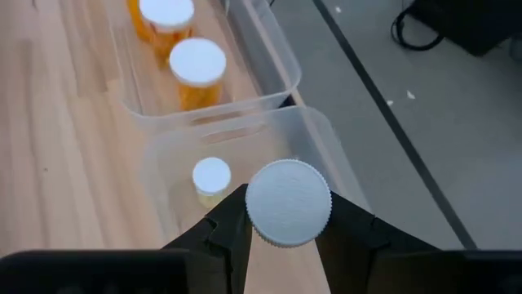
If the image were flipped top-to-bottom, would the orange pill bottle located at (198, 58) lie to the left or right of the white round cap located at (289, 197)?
left
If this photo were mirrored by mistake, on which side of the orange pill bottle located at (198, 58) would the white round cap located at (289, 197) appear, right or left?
left
